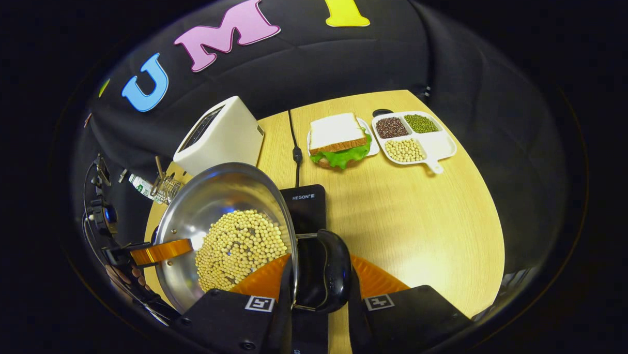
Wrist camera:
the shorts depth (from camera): can't see any shorts
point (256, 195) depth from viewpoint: 21.0 centimetres
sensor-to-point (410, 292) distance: 5.4 centimetres
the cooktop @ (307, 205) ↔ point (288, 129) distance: 28.9 centimetres
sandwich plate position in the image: (340, 140)
